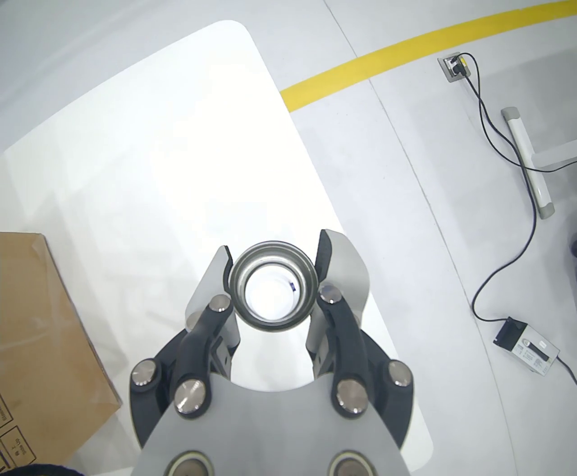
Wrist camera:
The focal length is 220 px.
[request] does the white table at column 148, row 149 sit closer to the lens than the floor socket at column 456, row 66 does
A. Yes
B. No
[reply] A.
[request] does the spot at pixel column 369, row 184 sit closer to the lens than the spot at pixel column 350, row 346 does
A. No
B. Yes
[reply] A.
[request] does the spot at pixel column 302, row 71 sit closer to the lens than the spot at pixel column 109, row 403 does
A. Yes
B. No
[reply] B.
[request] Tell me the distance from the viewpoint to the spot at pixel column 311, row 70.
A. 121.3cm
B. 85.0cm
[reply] B.
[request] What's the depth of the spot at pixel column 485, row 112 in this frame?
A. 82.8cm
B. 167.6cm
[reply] A.
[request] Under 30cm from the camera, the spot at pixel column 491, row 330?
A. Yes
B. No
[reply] B.
